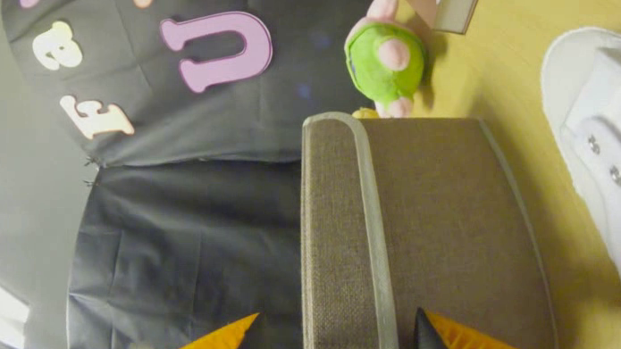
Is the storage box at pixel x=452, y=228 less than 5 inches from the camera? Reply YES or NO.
NO.
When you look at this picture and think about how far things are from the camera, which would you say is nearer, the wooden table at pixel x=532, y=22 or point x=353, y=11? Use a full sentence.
Of the wooden table at pixel x=532, y=22 and point x=353, y=11, the lower depth value goes to the wooden table at pixel x=532, y=22.
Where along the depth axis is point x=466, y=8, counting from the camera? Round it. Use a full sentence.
From where the picture was taken, point x=466, y=8 is about 9 inches away.
